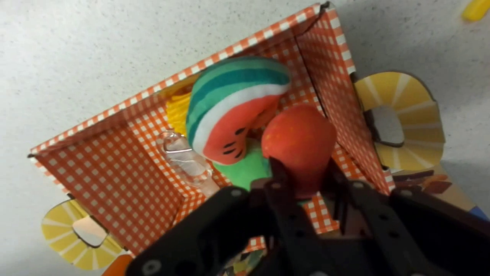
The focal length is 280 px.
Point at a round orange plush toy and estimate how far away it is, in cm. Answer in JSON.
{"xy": [300, 133], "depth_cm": 15.6}
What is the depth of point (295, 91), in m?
0.280
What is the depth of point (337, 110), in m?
0.248
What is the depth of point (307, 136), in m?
0.155
